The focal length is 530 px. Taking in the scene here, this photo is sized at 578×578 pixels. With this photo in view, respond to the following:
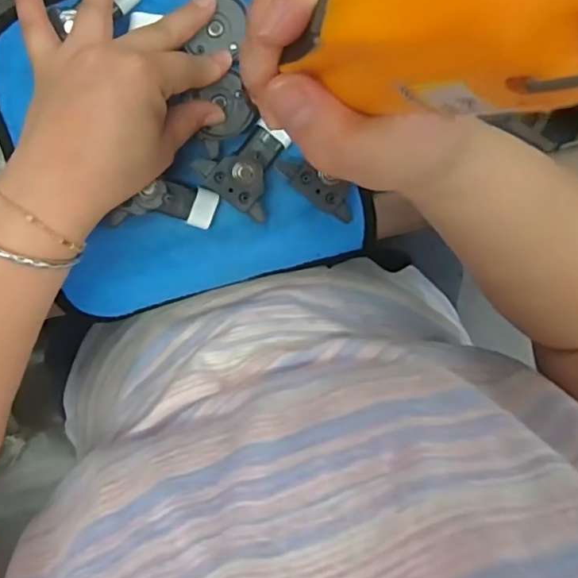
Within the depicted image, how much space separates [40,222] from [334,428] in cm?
17.1

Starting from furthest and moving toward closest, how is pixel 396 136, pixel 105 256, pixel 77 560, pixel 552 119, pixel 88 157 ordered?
pixel 552 119
pixel 105 256
pixel 77 560
pixel 88 157
pixel 396 136

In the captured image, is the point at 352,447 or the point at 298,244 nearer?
the point at 352,447

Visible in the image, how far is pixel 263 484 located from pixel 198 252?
0.495 ft

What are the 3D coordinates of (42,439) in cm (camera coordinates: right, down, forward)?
(-34.0, 20.2, 71.1)

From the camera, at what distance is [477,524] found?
0.23 metres

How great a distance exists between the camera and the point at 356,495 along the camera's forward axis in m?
0.25

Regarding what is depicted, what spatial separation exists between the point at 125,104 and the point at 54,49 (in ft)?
0.21

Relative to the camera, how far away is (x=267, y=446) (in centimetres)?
27.5

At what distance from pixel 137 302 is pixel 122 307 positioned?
0.01 meters

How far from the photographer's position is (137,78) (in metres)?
0.23

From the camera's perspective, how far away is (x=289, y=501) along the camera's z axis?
0.833 ft

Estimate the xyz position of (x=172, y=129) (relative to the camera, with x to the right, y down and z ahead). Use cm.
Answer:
(-6.2, -8.5, 26.4)

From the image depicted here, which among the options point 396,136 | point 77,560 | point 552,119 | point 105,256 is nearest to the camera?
point 396,136

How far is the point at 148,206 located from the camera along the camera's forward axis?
1.035ft

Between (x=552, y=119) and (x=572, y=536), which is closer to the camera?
(x=572, y=536)

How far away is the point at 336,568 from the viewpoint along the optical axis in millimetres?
237

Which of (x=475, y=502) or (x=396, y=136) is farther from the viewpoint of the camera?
(x=475, y=502)

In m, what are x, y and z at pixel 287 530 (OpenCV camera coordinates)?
(-0.005, 0.099, 0.246)

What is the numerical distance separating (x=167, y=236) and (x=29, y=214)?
12.1cm

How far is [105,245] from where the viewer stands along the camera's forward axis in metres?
0.33

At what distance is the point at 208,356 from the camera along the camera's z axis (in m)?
0.34

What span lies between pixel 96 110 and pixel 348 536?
0.21 m
